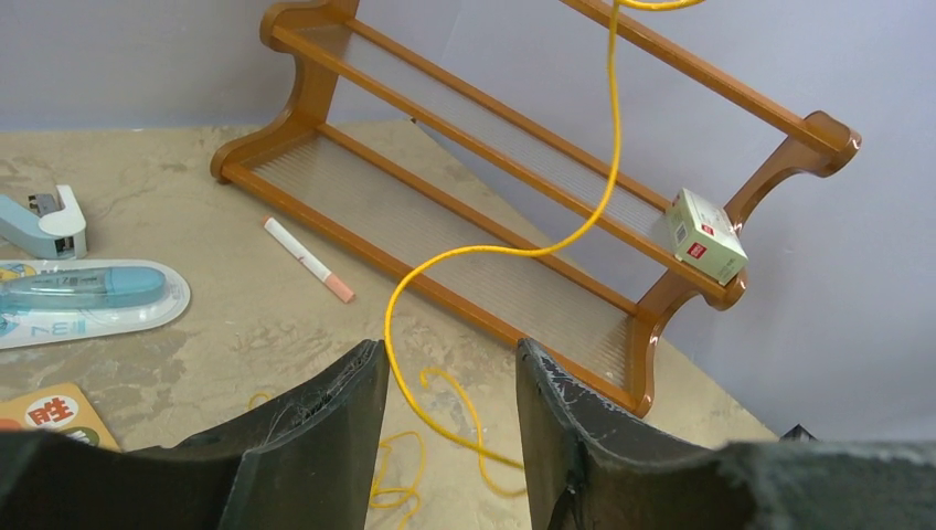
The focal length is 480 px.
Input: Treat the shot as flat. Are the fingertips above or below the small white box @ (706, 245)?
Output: below
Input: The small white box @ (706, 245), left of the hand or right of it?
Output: right
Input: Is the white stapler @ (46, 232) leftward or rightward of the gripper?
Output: left
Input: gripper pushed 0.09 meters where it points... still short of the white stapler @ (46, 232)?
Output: yep
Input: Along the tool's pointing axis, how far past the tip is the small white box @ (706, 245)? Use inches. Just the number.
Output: 8.4
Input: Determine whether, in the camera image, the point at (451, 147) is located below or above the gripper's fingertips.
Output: above
